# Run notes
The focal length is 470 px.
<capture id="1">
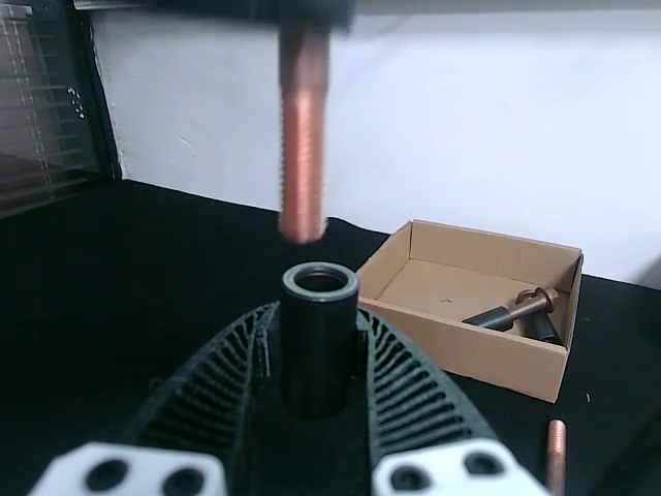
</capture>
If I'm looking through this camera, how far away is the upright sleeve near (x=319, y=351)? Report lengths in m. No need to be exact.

0.12 m

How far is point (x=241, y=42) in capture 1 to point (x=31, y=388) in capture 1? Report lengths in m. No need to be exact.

0.40 m

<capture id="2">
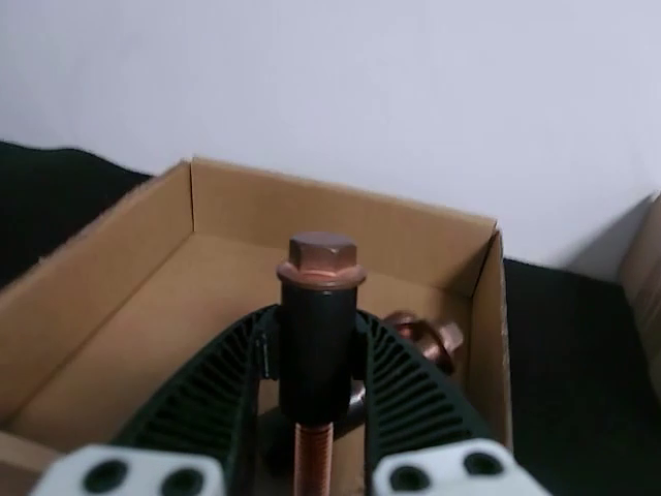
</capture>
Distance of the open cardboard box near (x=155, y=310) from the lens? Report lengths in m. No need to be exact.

0.20 m

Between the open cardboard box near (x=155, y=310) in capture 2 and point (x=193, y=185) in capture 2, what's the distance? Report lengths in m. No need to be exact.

0.07 m

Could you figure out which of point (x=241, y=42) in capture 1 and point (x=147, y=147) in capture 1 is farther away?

point (x=147, y=147) in capture 1

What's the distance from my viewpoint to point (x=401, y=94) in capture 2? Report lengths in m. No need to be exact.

0.25 m

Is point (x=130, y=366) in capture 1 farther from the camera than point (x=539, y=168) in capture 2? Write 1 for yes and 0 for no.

1

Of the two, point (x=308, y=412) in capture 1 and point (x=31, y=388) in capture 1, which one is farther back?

point (x=31, y=388) in capture 1

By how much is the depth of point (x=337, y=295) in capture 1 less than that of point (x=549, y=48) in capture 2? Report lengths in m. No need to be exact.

0.11 m

